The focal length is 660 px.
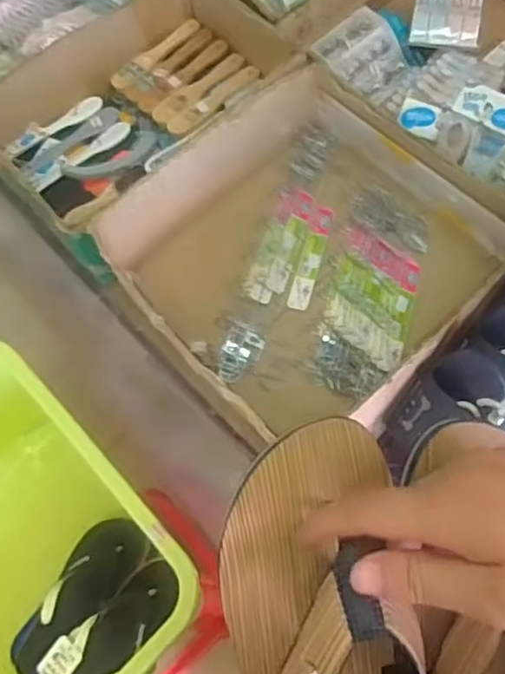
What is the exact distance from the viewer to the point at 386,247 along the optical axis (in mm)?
943

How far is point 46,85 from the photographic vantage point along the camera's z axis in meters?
1.05

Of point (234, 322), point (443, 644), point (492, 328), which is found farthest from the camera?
point (234, 322)

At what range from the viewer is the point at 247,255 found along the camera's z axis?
1001mm

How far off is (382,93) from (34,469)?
0.89 meters

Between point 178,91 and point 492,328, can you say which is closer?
point 492,328

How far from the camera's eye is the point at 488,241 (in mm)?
915

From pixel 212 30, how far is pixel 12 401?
721 mm

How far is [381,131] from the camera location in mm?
943

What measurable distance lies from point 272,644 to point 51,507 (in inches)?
37.08

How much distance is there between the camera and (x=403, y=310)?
2.994ft

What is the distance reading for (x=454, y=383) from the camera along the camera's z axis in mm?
746

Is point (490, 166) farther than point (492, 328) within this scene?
Yes

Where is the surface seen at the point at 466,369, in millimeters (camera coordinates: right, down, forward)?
(248, 38, 747)

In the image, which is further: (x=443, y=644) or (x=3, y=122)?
(x=3, y=122)

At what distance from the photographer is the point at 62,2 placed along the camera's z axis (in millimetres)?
1155

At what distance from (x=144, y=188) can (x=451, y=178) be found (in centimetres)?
42.7

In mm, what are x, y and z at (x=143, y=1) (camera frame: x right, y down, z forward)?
(-181, -562, 1080)

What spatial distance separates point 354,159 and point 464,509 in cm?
82.7

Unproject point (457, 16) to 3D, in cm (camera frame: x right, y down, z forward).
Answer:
(34.6, -54.1, 105.4)

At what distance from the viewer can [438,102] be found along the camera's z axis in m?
0.98

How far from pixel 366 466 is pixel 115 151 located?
84.5 centimetres

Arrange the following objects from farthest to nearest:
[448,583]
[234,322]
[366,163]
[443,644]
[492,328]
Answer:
[366,163] > [234,322] > [492,328] > [443,644] > [448,583]
